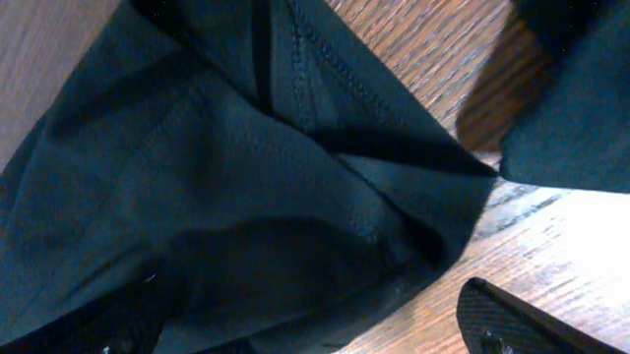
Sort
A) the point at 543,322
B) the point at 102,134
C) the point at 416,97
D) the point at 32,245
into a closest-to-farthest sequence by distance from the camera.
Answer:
the point at 543,322 → the point at 416,97 → the point at 102,134 → the point at 32,245

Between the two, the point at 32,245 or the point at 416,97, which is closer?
the point at 416,97

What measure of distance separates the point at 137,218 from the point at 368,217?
0.092 meters

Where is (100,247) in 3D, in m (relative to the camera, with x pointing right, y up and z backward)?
(-0.092, -0.031, -0.138)

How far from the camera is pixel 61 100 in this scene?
122 mm

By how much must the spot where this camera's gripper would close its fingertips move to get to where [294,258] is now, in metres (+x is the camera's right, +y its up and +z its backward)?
(-0.006, 0.004, -0.023)

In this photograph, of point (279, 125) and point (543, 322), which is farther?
point (279, 125)

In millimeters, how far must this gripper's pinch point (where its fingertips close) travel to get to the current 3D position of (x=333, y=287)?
23

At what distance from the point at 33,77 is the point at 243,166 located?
0.317 feet

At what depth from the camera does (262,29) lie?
0.099 meters

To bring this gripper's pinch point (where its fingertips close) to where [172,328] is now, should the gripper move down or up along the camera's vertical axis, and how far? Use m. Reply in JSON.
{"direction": "down", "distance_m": 0.033}

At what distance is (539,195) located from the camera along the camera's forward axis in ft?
0.311

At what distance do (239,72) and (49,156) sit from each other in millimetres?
88

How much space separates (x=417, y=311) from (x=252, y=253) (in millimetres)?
65

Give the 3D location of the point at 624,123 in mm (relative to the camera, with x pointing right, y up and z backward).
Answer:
(69, 12, -70)

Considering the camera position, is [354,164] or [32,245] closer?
[354,164]

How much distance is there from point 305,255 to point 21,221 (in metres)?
0.131

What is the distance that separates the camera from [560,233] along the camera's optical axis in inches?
3.80

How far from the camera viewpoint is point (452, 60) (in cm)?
9.0

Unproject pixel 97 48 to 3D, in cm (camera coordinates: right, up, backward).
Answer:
(-7.8, 4.6, -11.5)

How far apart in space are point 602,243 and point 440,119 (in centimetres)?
6.1

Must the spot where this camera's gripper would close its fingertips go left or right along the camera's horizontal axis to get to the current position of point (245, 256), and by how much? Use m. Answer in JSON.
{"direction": "left", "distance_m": 0.025}

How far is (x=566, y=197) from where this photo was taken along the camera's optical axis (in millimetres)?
93

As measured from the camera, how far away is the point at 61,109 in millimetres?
122

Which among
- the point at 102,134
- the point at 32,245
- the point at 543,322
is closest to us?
the point at 543,322

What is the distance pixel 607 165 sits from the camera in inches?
2.96

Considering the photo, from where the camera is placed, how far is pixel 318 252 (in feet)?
0.377
